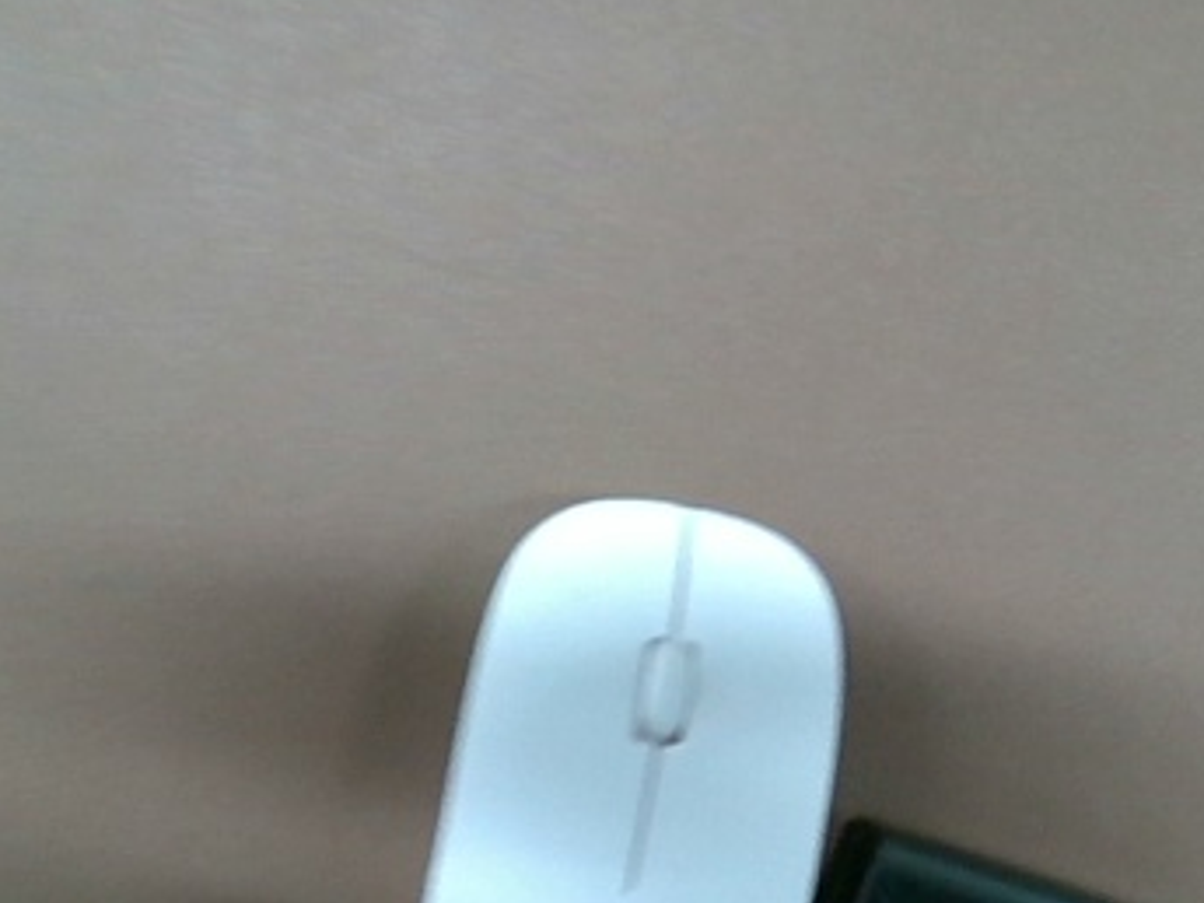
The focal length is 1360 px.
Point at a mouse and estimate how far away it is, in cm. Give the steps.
Pixel: (628, 848)
Opposite edges: (444, 807), (814, 881)
Apparent span = sqrt((814 - 444)^2 + (881 - 807)^2) = 377 px
Physical span ≈ 5.9 cm
Depth = focal length * physical span / apparent span = 1360 * 5.9 / 377 = 21.3 cm
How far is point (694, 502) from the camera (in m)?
0.22
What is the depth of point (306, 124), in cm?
20.9
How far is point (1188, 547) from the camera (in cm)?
23.0
